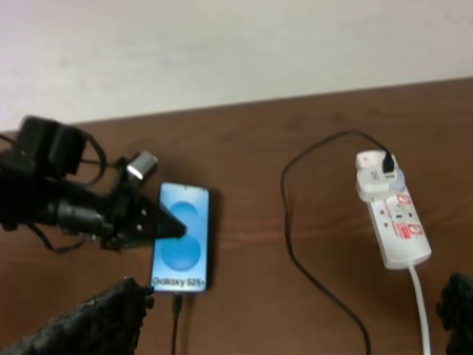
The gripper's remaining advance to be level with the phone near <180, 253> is 12.5 inches.
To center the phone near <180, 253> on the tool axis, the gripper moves 5.7 inches to the left and 8.3 inches down.
